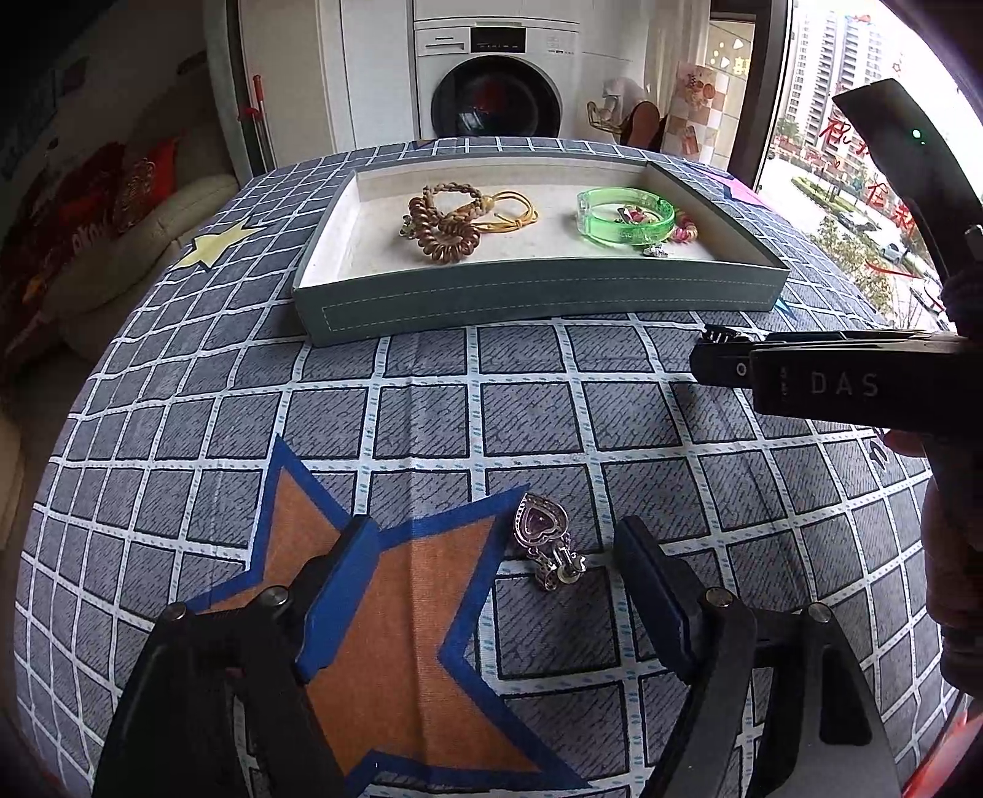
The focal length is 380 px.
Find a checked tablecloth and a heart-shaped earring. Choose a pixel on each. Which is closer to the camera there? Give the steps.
Checked tablecloth: pixel (429, 423), depth ≈ 14.8 cm
Heart-shaped earring: pixel (544, 541), depth ≈ 11.5 cm
Comparison: 11.5 < 14.8
Answer: heart-shaped earring
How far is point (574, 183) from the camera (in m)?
0.31
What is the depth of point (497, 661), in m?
0.10
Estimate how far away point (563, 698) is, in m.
0.09
